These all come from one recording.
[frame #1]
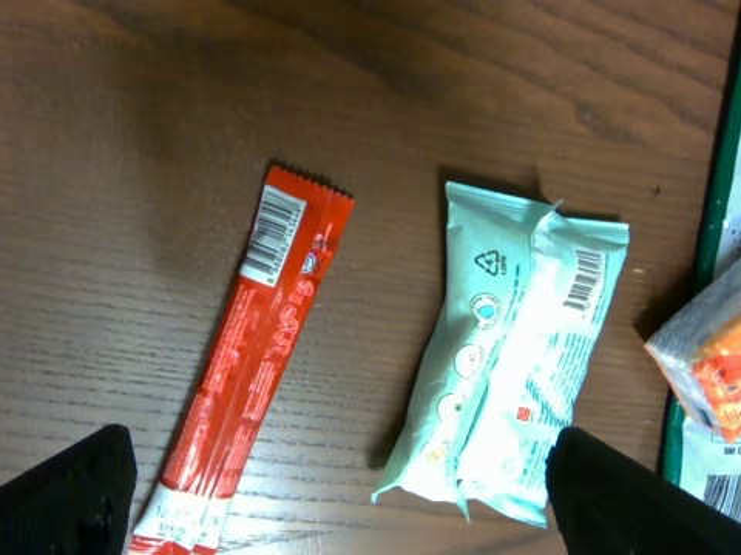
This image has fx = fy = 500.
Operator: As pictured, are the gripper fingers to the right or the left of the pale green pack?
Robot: left
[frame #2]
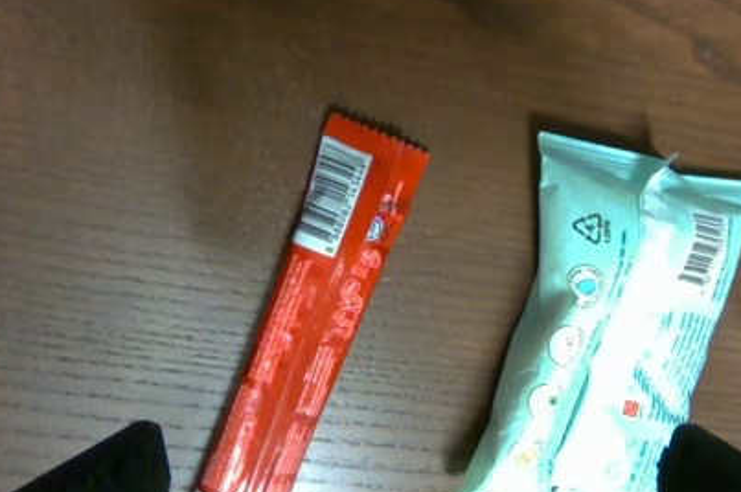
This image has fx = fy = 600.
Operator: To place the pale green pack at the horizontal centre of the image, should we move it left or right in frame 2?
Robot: left
